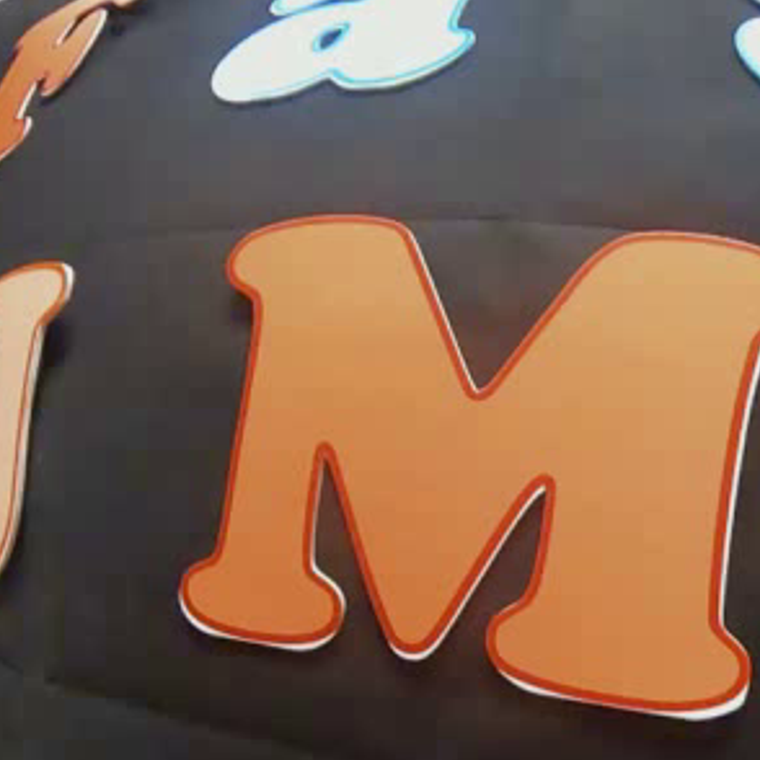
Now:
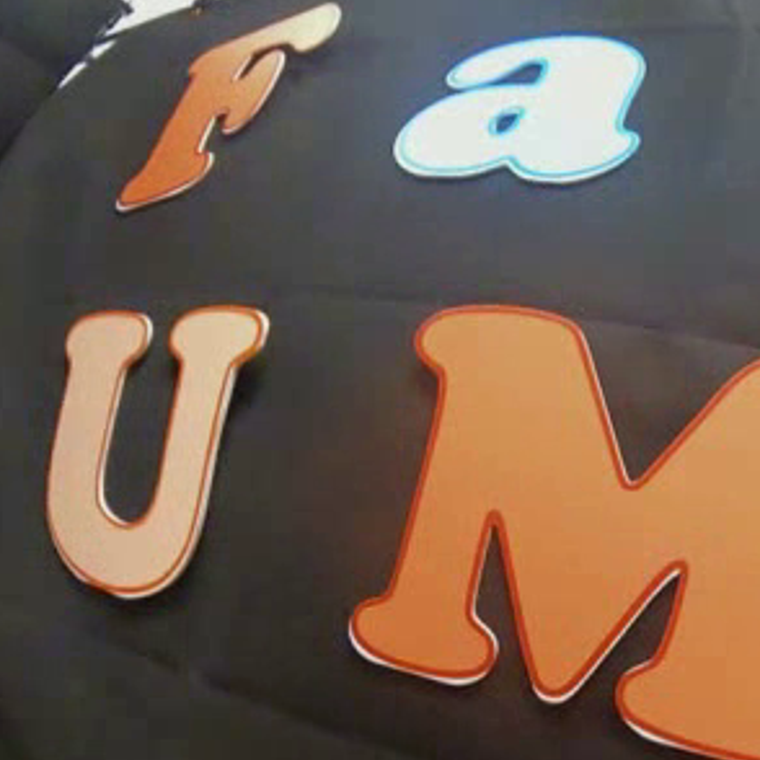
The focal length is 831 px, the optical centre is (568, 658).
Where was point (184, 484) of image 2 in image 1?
[2, 459]
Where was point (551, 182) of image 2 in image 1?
[378, 88]
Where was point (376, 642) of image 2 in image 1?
[210, 610]
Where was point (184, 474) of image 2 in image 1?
[1, 448]
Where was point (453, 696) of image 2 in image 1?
[304, 664]
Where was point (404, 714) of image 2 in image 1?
[257, 693]
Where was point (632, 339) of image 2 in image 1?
[470, 234]
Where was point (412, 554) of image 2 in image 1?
[239, 503]
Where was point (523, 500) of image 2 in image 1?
[356, 426]
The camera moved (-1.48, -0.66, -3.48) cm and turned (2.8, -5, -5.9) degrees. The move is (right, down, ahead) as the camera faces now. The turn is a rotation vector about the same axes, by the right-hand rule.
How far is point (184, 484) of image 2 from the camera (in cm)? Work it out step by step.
Same point in image 1: (2, 459)
Lens distortion: too large to triangulate
Depth by eye ≈ 25.5 cm
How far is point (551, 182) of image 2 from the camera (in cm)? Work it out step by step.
Same point in image 1: (378, 88)
Lens distortion: too large to triangulate
Depth by eye ≈ 23.2 cm
